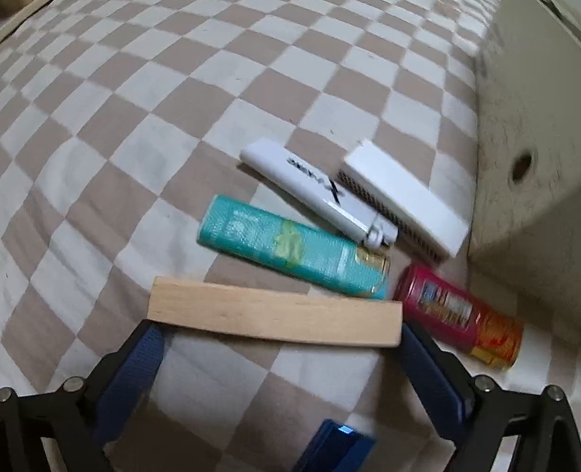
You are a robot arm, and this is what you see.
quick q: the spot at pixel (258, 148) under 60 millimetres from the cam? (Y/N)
N
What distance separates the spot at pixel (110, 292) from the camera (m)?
Approx. 0.104 metres
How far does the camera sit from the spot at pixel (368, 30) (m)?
Approx. 0.180 metres
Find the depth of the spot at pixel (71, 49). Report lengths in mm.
Approx. 159 millimetres
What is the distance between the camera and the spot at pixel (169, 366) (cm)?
Approx. 10.0 centimetres
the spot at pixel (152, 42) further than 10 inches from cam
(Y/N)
N
